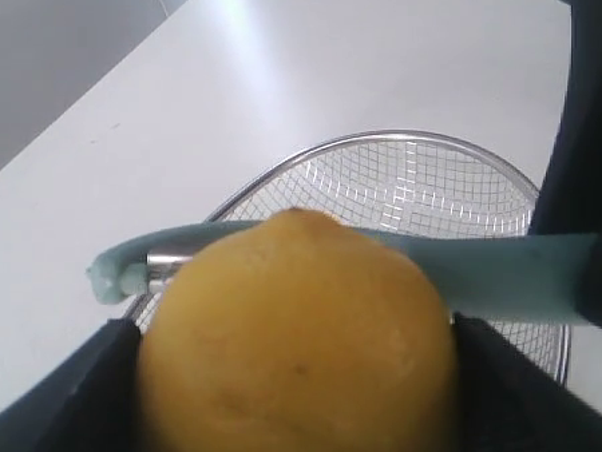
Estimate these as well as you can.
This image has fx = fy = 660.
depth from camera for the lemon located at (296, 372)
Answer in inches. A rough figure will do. approximately 3 in
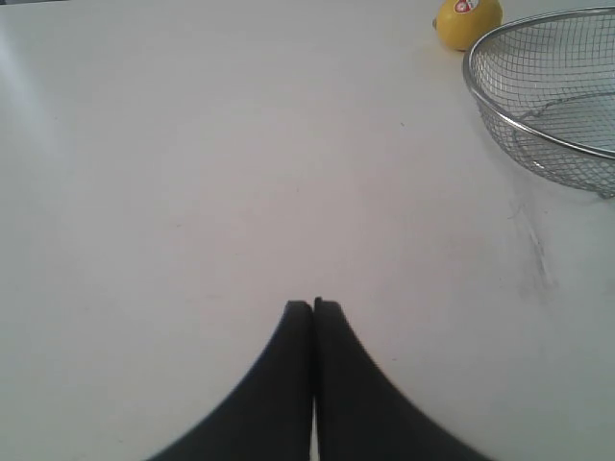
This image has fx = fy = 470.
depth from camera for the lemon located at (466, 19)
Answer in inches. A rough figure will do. approximately 18 in
